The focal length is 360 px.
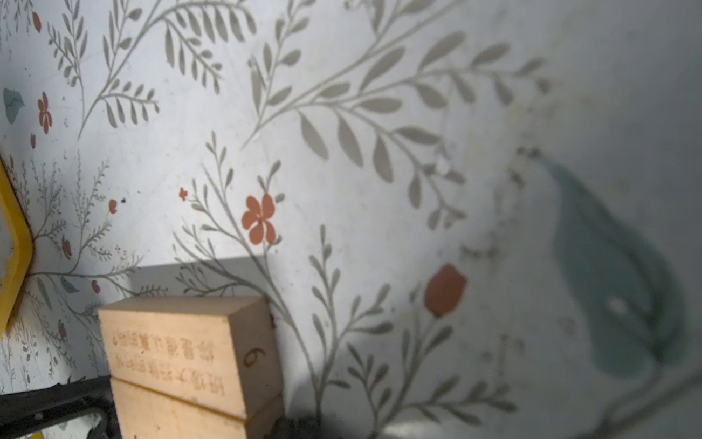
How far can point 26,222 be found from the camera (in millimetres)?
185

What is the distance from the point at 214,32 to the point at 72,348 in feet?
0.591

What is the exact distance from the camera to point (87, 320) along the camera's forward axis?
0.519 feet

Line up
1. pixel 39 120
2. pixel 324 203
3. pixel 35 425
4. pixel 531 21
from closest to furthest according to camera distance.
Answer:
pixel 531 21 < pixel 324 203 < pixel 35 425 < pixel 39 120

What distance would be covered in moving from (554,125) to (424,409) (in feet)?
0.178

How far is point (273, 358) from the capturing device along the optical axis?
94 millimetres

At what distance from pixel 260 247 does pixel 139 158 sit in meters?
0.061

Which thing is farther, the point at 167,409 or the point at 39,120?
the point at 39,120

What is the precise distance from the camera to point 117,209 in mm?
129

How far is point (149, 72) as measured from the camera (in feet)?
0.352

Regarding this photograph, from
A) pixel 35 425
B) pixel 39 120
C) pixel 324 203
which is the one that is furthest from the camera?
pixel 39 120

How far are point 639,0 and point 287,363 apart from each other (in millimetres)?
92

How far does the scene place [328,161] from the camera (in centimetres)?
8.0

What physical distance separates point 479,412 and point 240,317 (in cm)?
5.5

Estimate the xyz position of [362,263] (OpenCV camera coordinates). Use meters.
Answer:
(0.002, 0.009, 0.079)

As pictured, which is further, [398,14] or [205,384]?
[205,384]

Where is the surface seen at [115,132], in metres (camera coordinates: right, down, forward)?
(-0.087, -0.030, 0.123)

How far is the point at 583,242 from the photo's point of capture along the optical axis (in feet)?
0.195

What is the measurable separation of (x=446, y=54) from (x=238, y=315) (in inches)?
2.69

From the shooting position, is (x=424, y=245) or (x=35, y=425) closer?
(x=424, y=245)

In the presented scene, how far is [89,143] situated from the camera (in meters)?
0.134

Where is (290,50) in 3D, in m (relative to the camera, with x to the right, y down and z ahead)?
(-0.014, -0.035, 0.080)

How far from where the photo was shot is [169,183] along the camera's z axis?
11.0 centimetres
